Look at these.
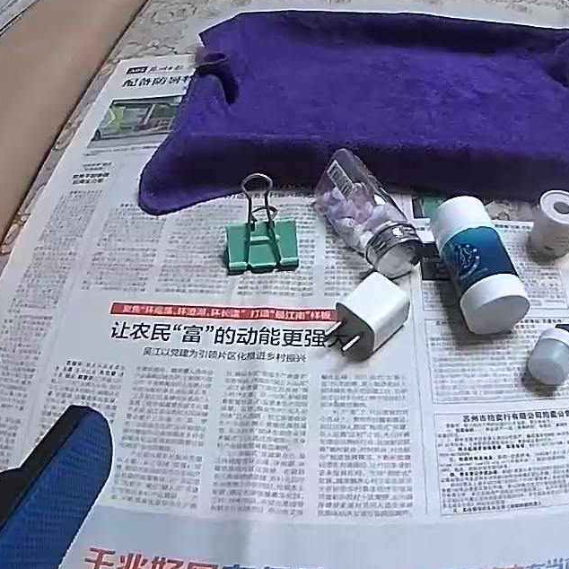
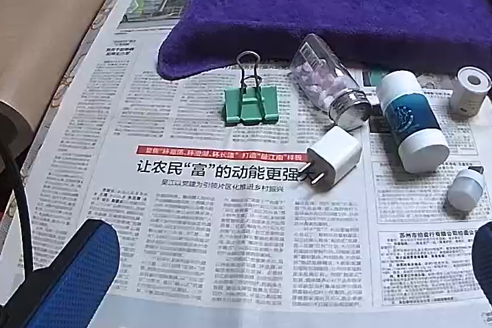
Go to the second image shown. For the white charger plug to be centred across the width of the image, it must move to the left.
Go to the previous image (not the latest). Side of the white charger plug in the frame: right.
